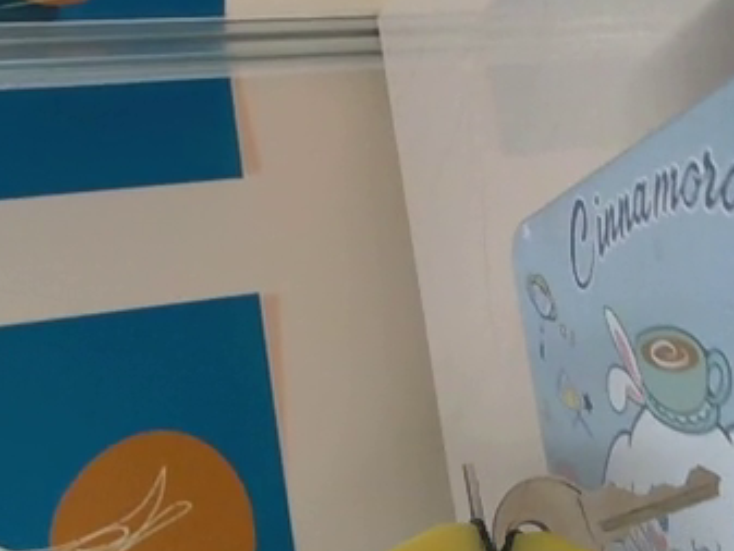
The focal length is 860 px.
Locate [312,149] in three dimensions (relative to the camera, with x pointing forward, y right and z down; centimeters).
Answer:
(82.2, -4.9, -11.9)

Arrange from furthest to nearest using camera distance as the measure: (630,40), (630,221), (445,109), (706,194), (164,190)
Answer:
(164,190) → (445,109) → (630,40) → (630,221) → (706,194)

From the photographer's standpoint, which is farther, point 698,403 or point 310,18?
point 310,18

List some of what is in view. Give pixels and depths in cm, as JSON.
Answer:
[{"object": "key", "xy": [602, 508], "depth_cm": 22.0}]

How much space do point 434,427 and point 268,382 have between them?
0.507 ft

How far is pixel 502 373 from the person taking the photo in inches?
21.19

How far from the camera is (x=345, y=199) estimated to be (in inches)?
32.17

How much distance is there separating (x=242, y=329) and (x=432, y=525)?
24.4 cm

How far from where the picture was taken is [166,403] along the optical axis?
0.765 m

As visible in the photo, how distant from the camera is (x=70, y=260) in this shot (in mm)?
776

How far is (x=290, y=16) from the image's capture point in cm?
80.6

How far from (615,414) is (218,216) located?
0.628 m

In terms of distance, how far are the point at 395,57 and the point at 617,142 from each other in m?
0.397

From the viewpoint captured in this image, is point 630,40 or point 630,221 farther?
point 630,40

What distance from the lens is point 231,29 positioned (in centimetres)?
80.3

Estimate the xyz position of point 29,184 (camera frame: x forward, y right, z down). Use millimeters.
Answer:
(783, -287, -79)

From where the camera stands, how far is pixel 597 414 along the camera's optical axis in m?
0.219

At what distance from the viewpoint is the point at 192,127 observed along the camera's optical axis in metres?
0.811
